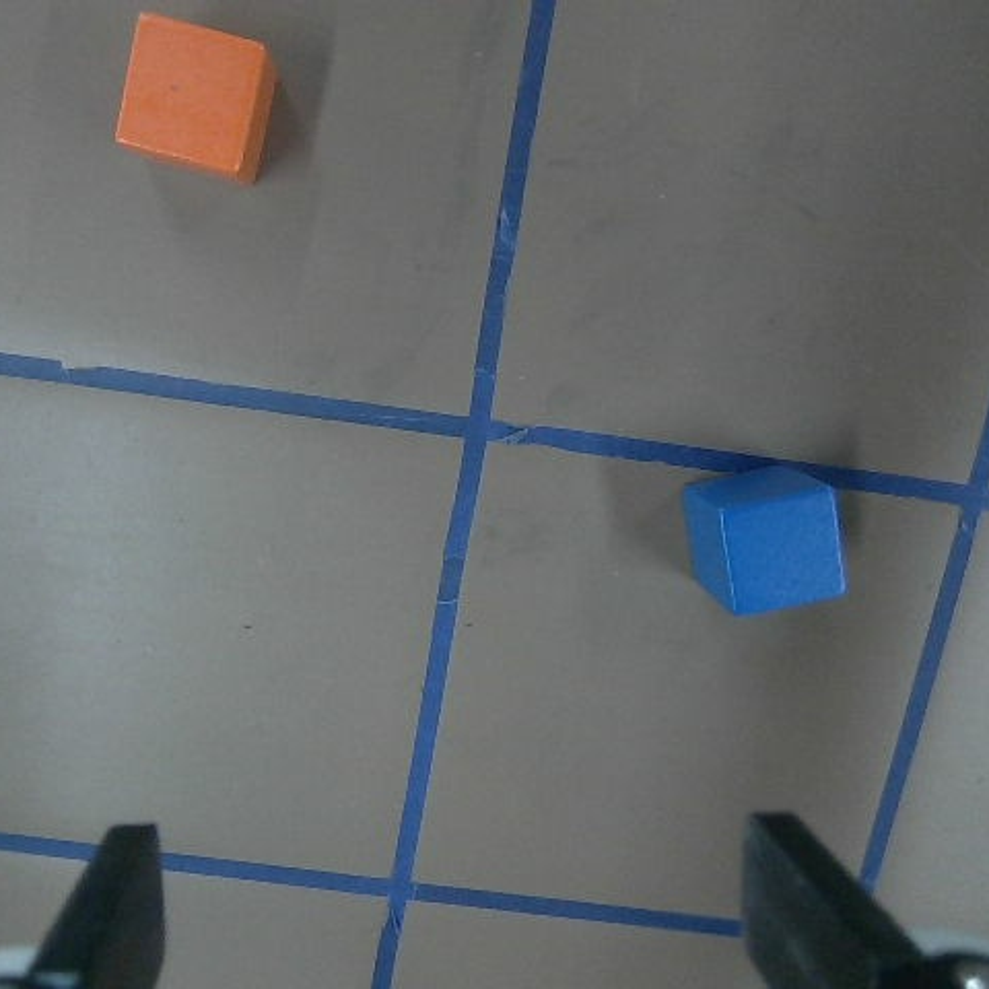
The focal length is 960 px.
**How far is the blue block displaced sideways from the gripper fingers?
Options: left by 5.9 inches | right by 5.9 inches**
right by 5.9 inches

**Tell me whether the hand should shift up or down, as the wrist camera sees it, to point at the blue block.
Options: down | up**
up

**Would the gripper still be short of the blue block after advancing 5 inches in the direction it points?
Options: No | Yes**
Yes

